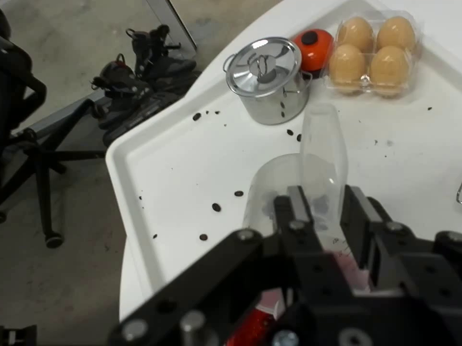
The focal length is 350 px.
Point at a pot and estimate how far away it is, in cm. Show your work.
Pixel: (264, 80)
Edges: (249, 44), (295, 116)
Size in pixels = √((295 − 249)² + (116 − 44)²) = 85 px
Physical size ≈ 10.7 cm
Distance from the camera = focal length × physical size / size in pixels = 350 × 10.7 / 85 = 44.1 cm
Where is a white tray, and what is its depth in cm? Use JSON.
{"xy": [183, 161], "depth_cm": 49.8}
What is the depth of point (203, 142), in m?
0.502
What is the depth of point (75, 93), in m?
1.910
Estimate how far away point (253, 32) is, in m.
0.572
